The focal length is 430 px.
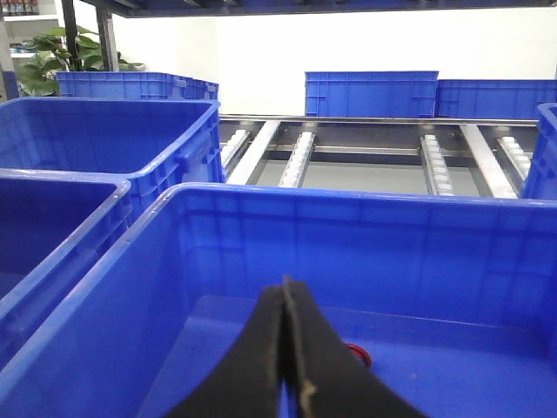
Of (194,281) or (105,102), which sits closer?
(194,281)

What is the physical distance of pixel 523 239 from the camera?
434 millimetres

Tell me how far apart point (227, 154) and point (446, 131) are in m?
0.535

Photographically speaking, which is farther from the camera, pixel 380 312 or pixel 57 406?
pixel 380 312

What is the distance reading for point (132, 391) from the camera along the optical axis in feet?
1.324

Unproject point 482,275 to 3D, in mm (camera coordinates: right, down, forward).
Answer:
(221, 82, 463)

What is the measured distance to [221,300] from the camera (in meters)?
0.546

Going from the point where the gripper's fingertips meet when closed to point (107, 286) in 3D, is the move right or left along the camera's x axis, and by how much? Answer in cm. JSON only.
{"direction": "left", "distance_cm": 14.3}

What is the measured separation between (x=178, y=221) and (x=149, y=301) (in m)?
0.097

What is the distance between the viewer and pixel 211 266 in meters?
0.532

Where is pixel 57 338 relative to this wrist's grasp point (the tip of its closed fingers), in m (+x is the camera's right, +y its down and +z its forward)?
(-0.155, 0.065, 0.186)

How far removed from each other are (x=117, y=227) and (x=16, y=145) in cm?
52.0

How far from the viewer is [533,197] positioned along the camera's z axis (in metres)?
0.683

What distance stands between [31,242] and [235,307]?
29.0 centimetres

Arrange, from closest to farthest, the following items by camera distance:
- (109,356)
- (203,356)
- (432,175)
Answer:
(109,356) → (203,356) → (432,175)

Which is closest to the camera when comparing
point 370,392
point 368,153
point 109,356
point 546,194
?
point 370,392

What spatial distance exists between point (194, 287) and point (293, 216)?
0.165 meters

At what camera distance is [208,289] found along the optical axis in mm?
550

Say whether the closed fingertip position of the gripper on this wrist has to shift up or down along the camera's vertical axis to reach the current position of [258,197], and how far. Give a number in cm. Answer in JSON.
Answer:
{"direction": "up", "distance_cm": 3.4}

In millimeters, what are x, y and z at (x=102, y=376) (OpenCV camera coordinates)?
(-142, 145, 354)

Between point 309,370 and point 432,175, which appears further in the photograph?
point 432,175

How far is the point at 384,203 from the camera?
444 millimetres

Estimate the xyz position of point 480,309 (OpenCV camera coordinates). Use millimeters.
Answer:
(229, 124, 484)

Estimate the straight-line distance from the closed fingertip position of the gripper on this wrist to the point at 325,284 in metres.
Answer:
0.403

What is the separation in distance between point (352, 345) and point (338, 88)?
1.137 metres

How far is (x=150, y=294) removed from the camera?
0.430 metres

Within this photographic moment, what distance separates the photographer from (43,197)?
1.762 ft
